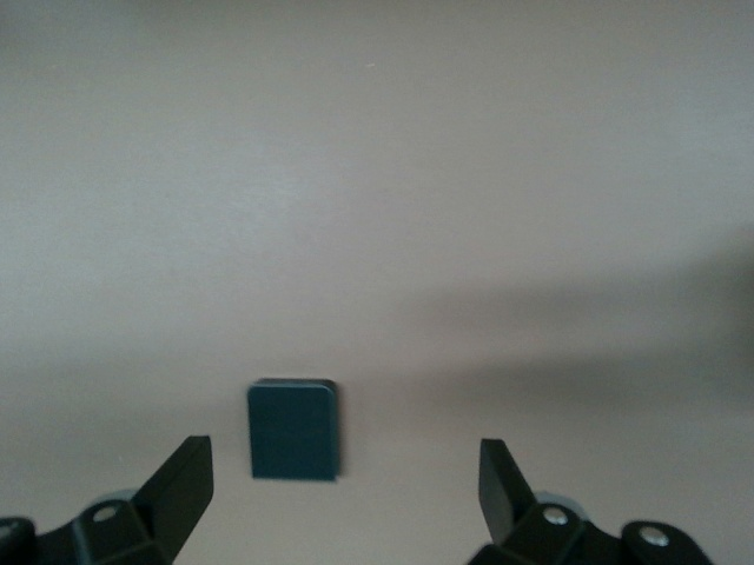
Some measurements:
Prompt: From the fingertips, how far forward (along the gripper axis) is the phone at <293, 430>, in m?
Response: Roughly 0.197 meters.

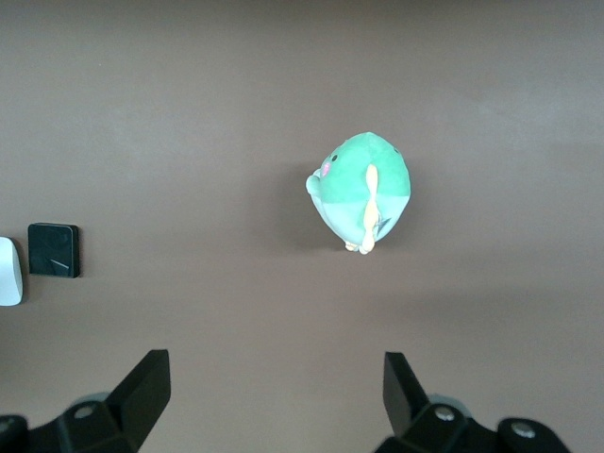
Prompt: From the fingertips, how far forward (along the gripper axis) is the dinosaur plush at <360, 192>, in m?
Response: Roughly 0.242 meters.

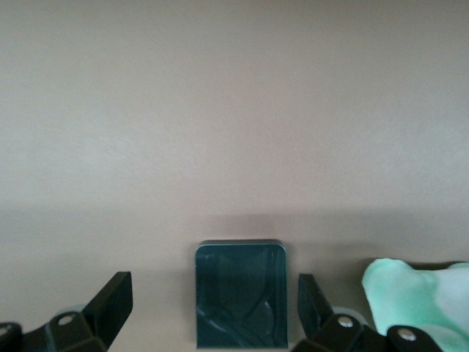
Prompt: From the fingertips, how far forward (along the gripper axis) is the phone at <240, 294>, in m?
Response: Roughly 0.057 meters.

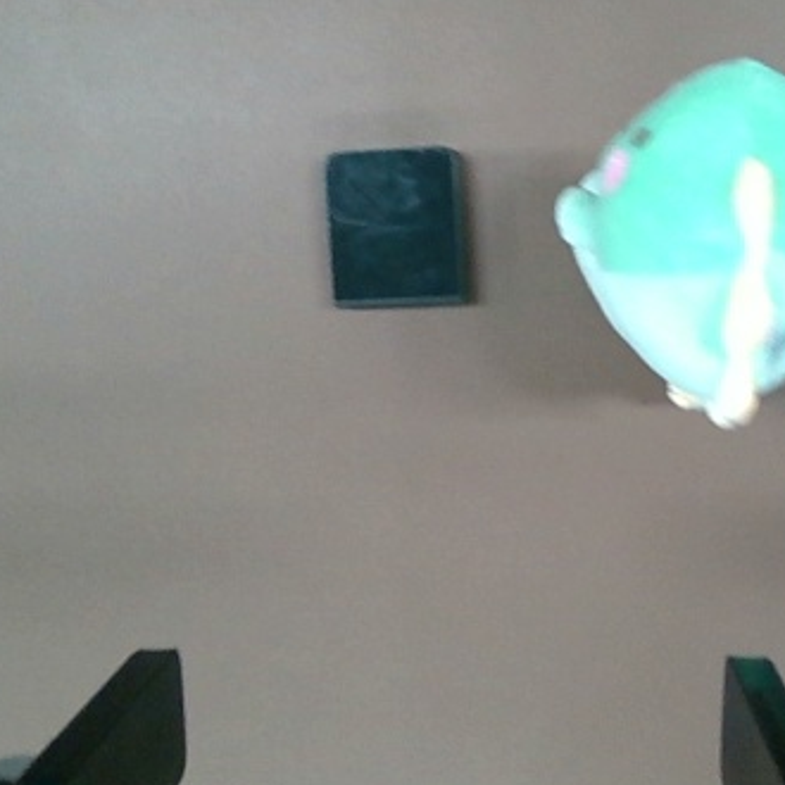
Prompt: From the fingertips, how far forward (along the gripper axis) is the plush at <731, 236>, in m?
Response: Roughly 0.169 meters.

